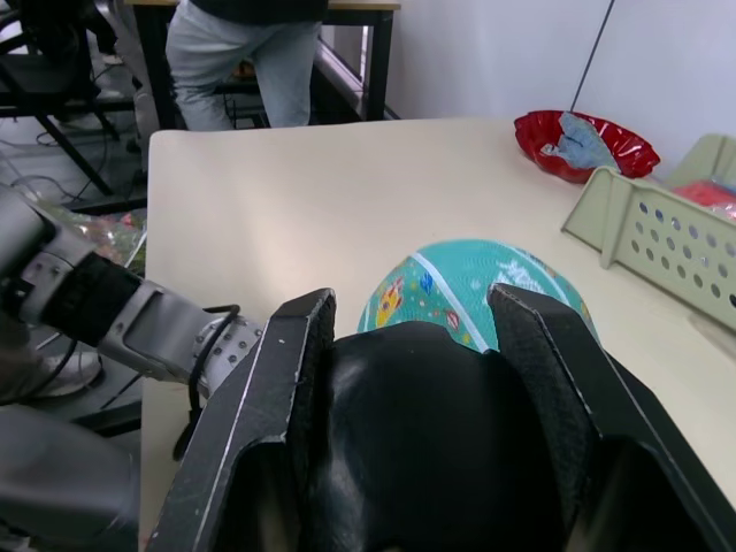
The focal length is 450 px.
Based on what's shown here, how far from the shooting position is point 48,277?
291 mm

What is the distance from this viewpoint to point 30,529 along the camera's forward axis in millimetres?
416

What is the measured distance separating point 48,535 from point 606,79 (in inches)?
43.68

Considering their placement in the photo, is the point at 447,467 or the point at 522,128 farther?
the point at 522,128

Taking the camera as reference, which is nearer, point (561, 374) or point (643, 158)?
point (561, 374)

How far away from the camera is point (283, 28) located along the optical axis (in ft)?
3.975

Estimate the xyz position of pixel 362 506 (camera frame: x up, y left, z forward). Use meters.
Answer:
(-0.034, 0.000, 0.063)

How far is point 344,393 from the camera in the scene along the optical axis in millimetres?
73

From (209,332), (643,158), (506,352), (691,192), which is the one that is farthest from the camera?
(643,158)

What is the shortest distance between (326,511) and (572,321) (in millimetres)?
50

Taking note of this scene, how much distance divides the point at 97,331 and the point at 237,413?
292mm

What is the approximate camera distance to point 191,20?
3.754 feet

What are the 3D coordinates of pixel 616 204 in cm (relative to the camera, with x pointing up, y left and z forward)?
(7.7, -28.7, 50.2)

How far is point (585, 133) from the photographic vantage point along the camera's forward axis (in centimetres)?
74.1

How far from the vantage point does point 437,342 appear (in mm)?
83

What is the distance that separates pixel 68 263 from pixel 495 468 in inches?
12.66

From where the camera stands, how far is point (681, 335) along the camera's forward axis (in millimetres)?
461

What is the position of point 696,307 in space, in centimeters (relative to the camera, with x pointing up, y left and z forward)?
(-4.1, -37.1, 48.9)

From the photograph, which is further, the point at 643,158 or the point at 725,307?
the point at 643,158

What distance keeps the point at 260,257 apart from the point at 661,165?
2.391 ft

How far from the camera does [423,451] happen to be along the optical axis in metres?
0.068

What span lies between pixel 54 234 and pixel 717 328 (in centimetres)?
62.0

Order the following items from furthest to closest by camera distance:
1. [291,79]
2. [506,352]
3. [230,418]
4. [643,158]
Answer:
1. [291,79]
2. [643,158]
3. [506,352]
4. [230,418]
